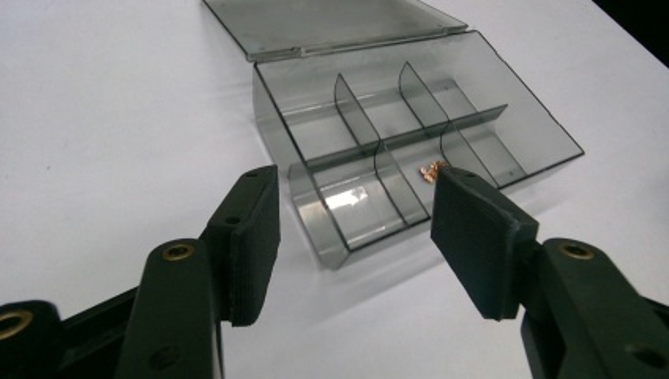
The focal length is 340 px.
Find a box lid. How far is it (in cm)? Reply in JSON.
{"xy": [281, 29], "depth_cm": 24.4}
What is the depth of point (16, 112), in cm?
19.7
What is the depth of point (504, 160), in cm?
26.3
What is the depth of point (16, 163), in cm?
18.3
